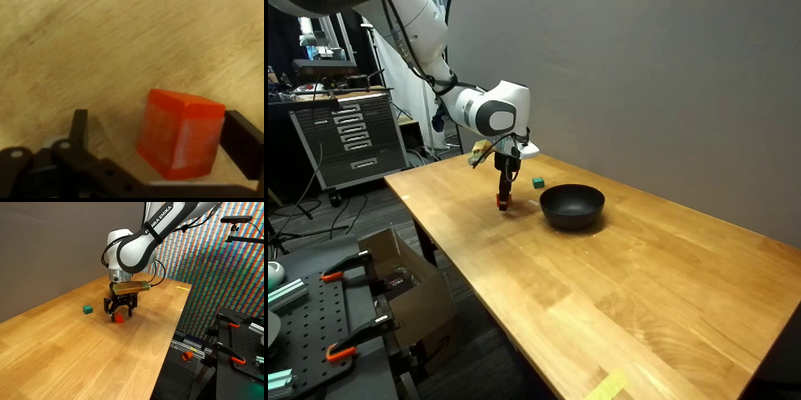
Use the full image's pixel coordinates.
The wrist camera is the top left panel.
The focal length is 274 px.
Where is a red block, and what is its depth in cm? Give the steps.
Pixel: (183, 136)
Endpoints: (140, 128), (218, 145)
Apparent size = √((218 − 140)² + (145 − 128)²) = 80 px
Real size ≈ 4.3 cm
Depth = focal length × real size / apparent size = 274 × 4.3 / 80 = 14.7 cm
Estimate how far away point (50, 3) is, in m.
0.157
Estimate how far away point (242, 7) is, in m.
0.157
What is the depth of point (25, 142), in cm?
17.0
